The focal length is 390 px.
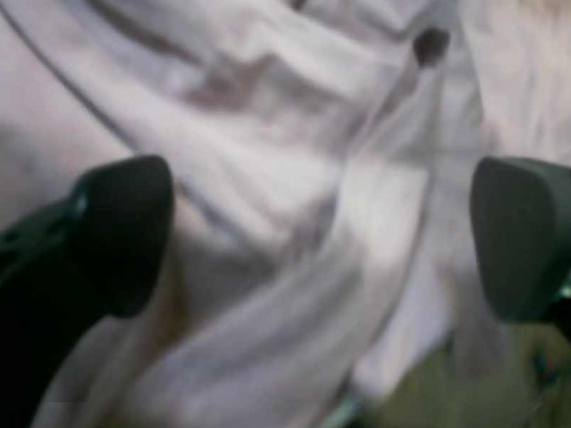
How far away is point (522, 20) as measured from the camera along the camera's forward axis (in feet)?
0.794

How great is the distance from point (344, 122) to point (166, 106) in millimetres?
68

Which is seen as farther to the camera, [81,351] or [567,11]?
[567,11]

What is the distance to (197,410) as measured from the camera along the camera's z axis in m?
0.130

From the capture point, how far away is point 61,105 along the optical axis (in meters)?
0.122

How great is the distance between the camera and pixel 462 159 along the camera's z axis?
0.199 metres

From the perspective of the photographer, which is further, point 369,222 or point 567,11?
point 567,11

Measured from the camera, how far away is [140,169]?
3.47 inches

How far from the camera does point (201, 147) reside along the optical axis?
137 mm

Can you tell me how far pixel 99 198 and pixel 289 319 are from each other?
8.6 centimetres

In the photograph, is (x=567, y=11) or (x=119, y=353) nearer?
(x=119, y=353)

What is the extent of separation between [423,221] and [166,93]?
120 millimetres

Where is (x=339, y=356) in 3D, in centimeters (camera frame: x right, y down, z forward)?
(2.0, 5.2, 14.3)

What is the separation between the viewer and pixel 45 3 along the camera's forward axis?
0.128 m

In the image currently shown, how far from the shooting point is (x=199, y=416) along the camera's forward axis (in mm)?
130

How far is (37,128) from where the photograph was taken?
0.117m

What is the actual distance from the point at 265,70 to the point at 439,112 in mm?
97

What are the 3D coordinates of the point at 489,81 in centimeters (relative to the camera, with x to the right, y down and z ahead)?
(12.3, -8.0, 22.1)

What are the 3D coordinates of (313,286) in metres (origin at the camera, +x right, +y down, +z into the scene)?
(0.011, 0.027, 0.147)

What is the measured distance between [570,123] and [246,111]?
0.239 m

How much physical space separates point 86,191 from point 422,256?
0.466 feet
